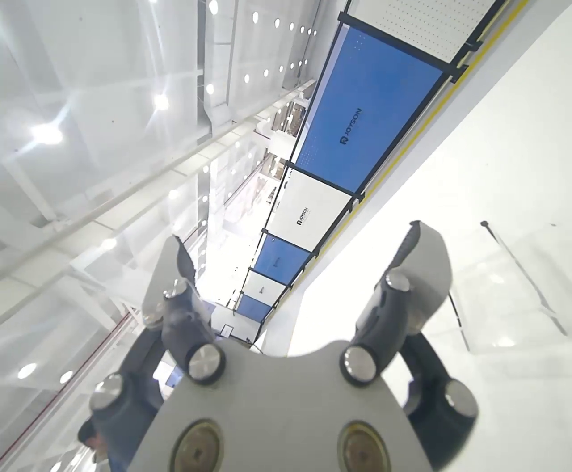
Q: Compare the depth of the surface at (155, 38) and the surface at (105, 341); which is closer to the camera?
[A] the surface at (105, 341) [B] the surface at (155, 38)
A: [B] the surface at (155, 38)
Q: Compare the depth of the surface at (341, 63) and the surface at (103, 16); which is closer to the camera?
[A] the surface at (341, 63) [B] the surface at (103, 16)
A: [A] the surface at (341, 63)
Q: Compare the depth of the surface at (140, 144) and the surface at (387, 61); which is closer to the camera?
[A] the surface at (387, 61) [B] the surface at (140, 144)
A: [A] the surface at (387, 61)
